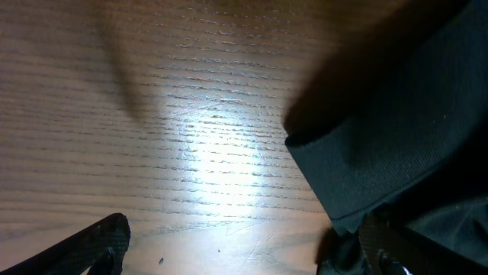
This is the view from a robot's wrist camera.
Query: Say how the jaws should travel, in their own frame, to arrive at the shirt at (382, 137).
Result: right: 63 mm, then up: 23 mm, then forward: 30 mm
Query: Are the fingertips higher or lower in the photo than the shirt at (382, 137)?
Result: lower
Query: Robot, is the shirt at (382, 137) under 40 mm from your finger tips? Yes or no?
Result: no
